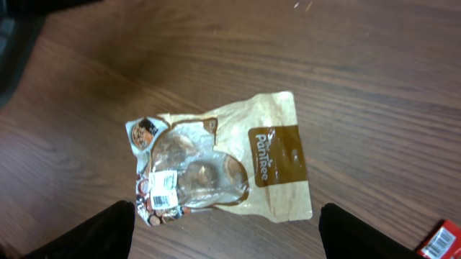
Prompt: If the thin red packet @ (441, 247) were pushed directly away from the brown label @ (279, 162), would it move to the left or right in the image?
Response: Right.

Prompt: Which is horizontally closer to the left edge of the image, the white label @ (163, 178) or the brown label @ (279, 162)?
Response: The white label.

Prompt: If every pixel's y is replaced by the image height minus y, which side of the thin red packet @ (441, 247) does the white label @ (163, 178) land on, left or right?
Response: Left.

